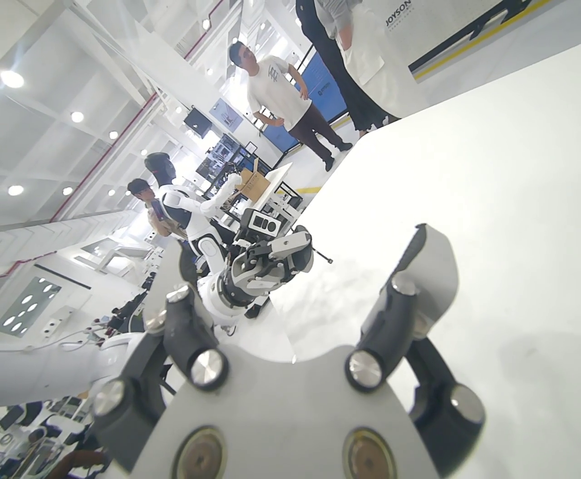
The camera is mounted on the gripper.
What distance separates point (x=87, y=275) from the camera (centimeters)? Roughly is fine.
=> 439 cm
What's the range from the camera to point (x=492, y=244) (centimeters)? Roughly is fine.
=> 21 cm
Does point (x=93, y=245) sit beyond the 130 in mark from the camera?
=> Yes
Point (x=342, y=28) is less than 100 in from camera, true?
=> Yes
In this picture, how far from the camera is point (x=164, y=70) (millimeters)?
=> 3811 mm
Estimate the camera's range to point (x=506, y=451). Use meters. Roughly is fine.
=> 0.13 m
